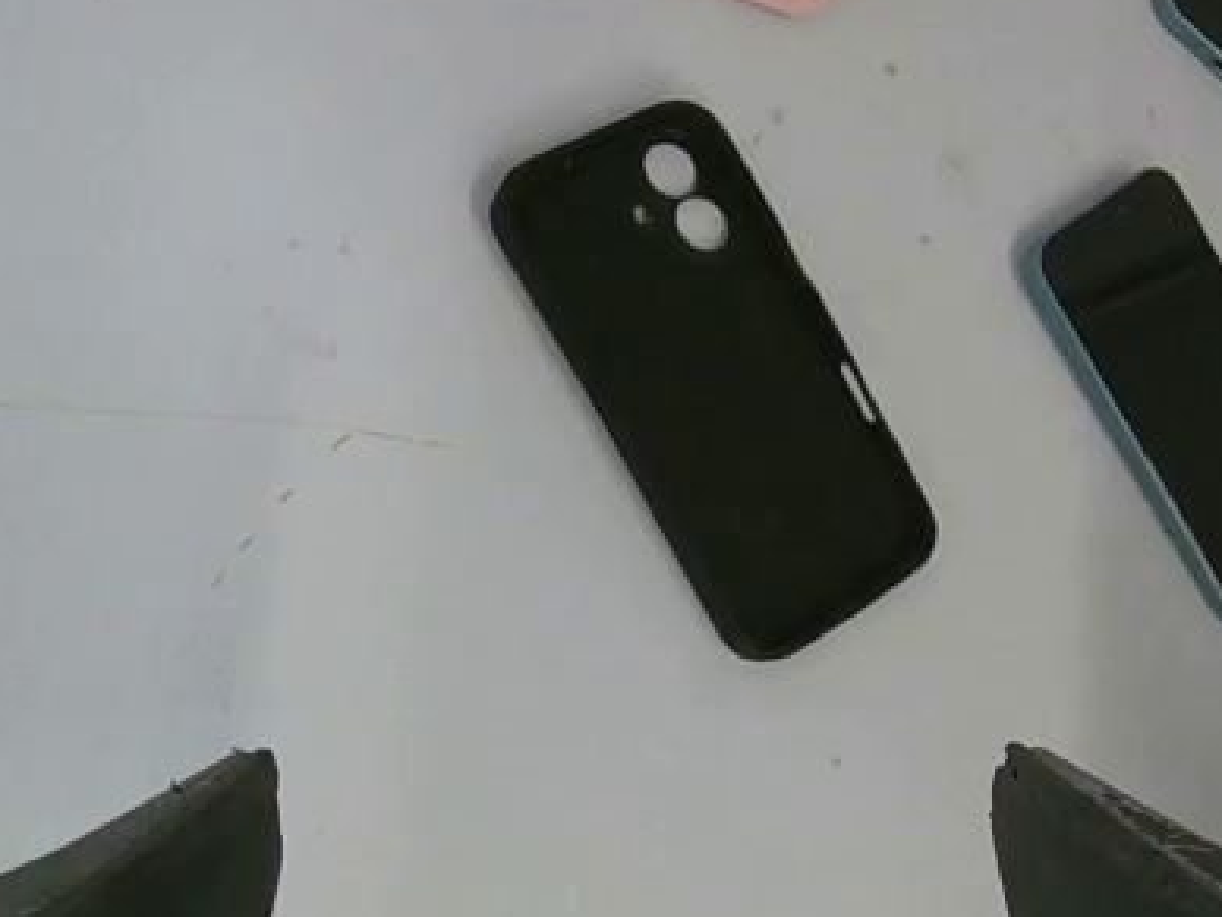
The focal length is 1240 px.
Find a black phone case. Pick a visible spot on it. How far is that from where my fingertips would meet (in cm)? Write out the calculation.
Where the fingertips would meet: pixel (624, 779), depth ≈ 14.9 cm
Black phone case: pixel (713, 363), depth ≈ 34.8 cm
Ahead = object depth − fingertip depth = 34.8 − 14.9 = 19.9 cm
Right of the fingertips ≈ 2.3 cm
Down from the fingertips ≈ -9.3 cm
Straight-line distance = √(ahead² + right² + down²) = √(19.9² + 2.3² + (-9.3)²) = 22.1 cm
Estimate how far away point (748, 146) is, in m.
0.362
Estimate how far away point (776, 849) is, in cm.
34.2
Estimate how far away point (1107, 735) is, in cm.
38.5
